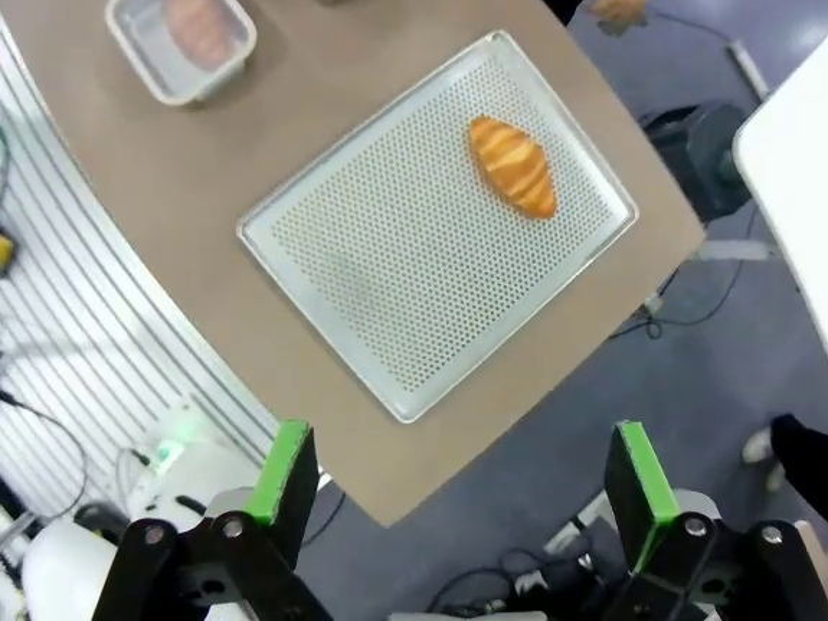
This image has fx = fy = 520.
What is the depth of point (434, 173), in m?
0.605
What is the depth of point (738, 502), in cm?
186.9
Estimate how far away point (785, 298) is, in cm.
184.0
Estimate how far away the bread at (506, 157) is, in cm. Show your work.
True size ≈ 13.8 cm
Edges: (471, 122), (555, 206)
Size in the image = sqrt((555 - 471)^2 + (206 - 122)^2) = 119 px
Distance = focal length * true size / size in the image = 520 * 13.8 / 119 = 60.3 cm
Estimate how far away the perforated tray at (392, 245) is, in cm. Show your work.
True size ≈ 40.8 cm
Edges: (316, 329), (570, 116)
Size in the image = sqrt((570 - 316)^2 + (329 - 116)^2) = 331 px
Distance = focal length * true size / size in the image = 520 * 40.8 / 331 = 64.1 cm
